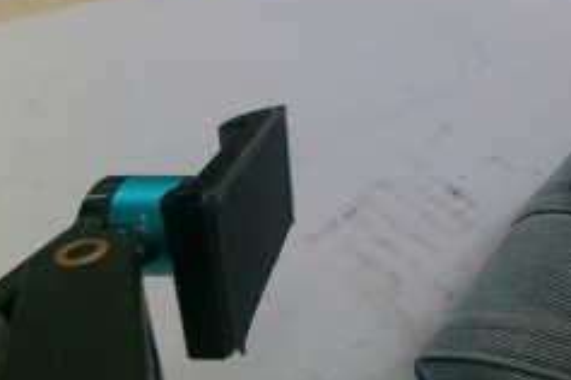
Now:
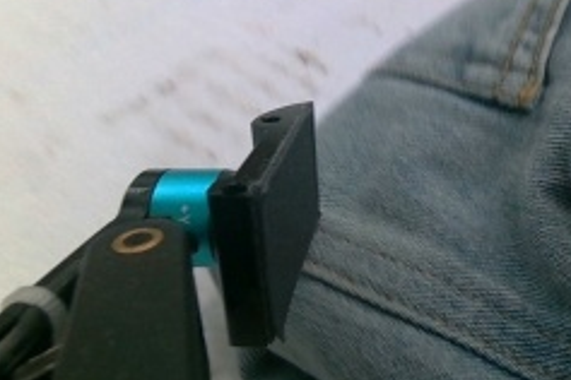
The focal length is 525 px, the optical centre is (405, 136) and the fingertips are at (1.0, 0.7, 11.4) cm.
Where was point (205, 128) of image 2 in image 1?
[387, 253]
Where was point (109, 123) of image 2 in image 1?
[312, 242]
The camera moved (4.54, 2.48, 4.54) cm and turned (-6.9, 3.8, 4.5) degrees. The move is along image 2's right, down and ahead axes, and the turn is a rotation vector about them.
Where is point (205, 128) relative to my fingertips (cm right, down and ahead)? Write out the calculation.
Same point in image 1: (387, 253)
Lens distortion: small
Without the rotation = (387, 253) rotated by (6.9, -3.8, -4.5) degrees = (359, 191)
Shift in x = 359 - 205 = 154 px
Pixels from centre = 359 - 405 = -46 px
Depth = (focal length · move right - pixels from centre · move ahead) / shift = (525 · 4.54 - (-46) · 4.54) / 154 = (2383.5 - (-208.84)) / 154 = 2592.34 / 154 = 16.8 cm
Right of the camera = (x - centre x) · depth / focal length = (205 - 405) · 16.8 / 525 = -6.4 cm
Down from the camera = (y - centre y) · depth / focal length = (128 - 136) · 16.8 / 525 = -0.3 cm
Offset = (right, down, depth) - fingertips = (-6.4, -0.3, 16.8) - (1.0, 0.7, 11.4) = (-7.4, -1.0, 5.4) cm
If I closed now, would that point be between the fingertips? no
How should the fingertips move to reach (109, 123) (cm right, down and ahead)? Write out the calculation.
Same point in image 1: (312, 242)
Lens distortion: small
Without the rotation = (312, 242) rotated by (6.9, -3.8, -4.5) degrees = (284, 187)
Shift in x = 284 - 109 = 175 px
Pixels from centre = 284 - 405 = -121 px
Depth = (focal length · move right - pixels from centre · move ahead) / shift = (525 · 4.54 - (-121) · 4.54) / 175 = (2383.5 - (-549.34)) / 175 = 2932.84 / 175 = 16.8 cm
Right of the camera = (x - centre x) · depth / focal length = (109 - 405) · 16.8 / 525 = -9.5 cm
Down from the camera = (y - centre y) · depth / focal length = (123 - 136) · 16.8 / 525 = -0.4 cm
Offset = (right, down, depth) - fingertips = (-9.5, -0.4, 16.8) - (1.0, 0.7, 11.4) = (-10.5, -1.1, 5.4) cm
If I closed now, would that point be between the fingertips? no
